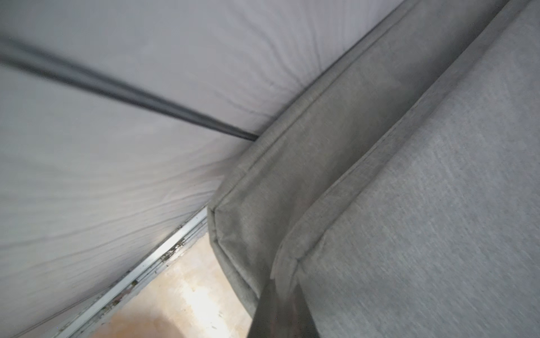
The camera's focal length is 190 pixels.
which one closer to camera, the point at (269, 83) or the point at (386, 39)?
The point at (269, 83)

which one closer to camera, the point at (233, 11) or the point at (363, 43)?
The point at (233, 11)

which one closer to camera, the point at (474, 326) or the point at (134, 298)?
The point at (474, 326)

